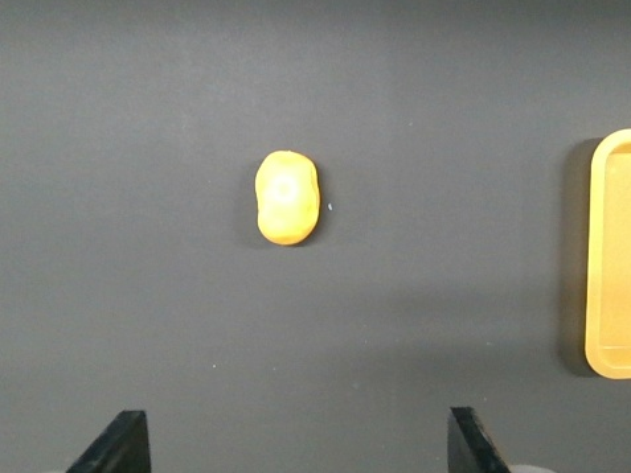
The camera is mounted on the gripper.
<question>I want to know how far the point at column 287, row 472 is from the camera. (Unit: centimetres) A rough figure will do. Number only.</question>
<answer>58</answer>
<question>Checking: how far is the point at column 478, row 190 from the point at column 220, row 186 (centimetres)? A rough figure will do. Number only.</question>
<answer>27</answer>
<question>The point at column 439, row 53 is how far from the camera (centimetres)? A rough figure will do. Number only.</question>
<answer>53</answer>
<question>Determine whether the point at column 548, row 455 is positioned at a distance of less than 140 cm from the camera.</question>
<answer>Yep</answer>
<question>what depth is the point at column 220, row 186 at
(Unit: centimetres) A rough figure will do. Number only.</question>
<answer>55</answer>
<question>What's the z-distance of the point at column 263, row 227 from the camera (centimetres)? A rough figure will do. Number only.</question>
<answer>51</answer>
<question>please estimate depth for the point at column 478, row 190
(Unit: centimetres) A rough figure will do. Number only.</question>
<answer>54</answer>
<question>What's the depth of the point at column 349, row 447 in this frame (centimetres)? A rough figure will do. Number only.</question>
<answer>58</answer>
